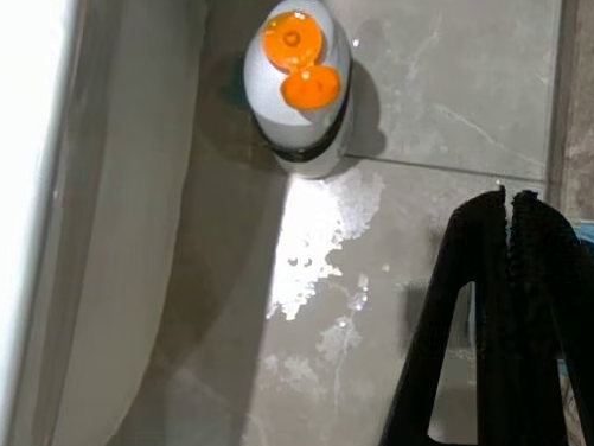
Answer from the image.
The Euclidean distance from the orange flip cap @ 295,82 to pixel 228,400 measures 363 millimetres.
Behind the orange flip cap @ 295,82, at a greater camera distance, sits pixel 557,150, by 240 millimetres.
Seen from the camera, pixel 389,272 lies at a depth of 662 millimetres.
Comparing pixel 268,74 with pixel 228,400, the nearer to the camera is pixel 268,74.
